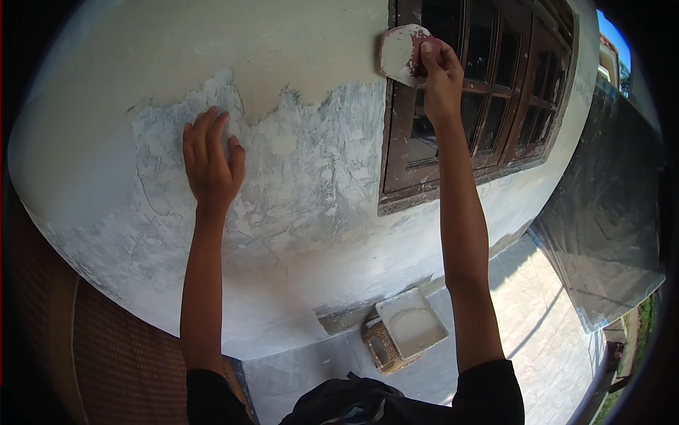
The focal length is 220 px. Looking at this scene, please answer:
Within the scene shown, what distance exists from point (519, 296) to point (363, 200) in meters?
1.933

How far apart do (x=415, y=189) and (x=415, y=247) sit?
0.264 metres

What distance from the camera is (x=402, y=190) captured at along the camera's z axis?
531 millimetres

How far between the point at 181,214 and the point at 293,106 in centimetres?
26.8

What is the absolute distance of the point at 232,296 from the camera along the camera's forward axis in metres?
0.559

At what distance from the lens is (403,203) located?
0.546 m

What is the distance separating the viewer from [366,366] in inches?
45.74

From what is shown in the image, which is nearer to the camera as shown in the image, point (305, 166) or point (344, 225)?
point (305, 166)

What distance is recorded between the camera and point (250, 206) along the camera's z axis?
1.199 feet

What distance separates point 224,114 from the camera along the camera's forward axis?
231mm

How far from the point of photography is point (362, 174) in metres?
0.407

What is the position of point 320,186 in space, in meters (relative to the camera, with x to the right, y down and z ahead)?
(-0.034, -0.056, 0.393)

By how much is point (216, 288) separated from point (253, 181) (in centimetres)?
18.6

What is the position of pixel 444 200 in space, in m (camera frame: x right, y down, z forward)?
(0.158, -0.026, 0.298)

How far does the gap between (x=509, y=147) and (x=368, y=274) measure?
71.1 cm

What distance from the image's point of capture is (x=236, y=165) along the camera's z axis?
0.273 m

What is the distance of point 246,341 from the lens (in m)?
0.924

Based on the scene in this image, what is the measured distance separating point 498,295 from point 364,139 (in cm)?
188.3

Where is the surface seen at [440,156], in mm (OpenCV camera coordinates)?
(151, -90, 287)
